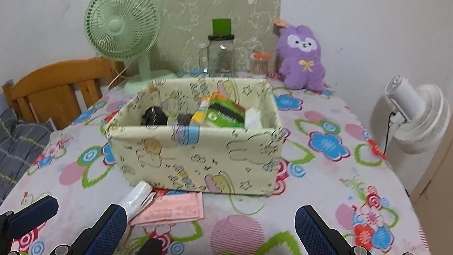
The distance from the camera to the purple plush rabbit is 19.1 inches.
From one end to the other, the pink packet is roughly 2.8 inches.
